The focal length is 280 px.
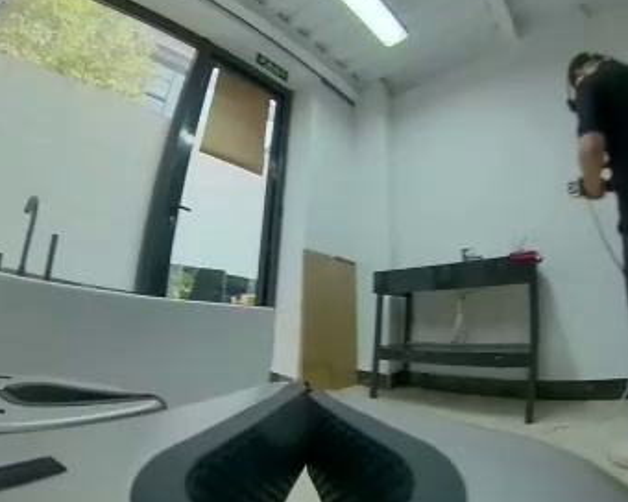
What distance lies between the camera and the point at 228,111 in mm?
2003

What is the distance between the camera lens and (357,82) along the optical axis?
2.557 metres

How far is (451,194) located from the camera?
6.485ft

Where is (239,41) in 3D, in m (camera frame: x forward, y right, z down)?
(1.912, -0.616, -1.717)

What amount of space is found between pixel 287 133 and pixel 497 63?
1917 mm

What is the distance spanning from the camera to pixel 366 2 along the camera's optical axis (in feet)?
4.649

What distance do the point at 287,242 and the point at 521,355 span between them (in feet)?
5.414

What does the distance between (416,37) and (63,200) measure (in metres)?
2.858

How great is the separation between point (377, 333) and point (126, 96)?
2293 mm

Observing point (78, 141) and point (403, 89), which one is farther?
point (403, 89)

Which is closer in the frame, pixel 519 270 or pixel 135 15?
pixel 519 270

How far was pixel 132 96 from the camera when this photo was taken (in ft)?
4.998

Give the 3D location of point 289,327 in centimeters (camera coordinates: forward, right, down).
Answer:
(188.1, -17.3, 53.2)

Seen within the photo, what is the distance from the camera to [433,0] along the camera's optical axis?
5.241 feet

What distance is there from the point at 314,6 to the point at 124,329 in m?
2.498

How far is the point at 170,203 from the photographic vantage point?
1.633 metres

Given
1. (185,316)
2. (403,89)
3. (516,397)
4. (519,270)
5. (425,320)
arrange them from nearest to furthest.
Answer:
(185,316) < (519,270) < (516,397) < (425,320) < (403,89)

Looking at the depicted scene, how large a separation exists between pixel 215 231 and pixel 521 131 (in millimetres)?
2303

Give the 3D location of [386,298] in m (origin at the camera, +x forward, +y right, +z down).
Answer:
(2.054, 0.554, 0.359)

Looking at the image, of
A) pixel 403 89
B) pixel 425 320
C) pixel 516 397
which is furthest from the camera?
pixel 403 89

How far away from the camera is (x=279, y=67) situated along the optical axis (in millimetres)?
2033

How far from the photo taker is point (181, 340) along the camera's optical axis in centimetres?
50.4

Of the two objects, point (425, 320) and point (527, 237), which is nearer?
point (527, 237)
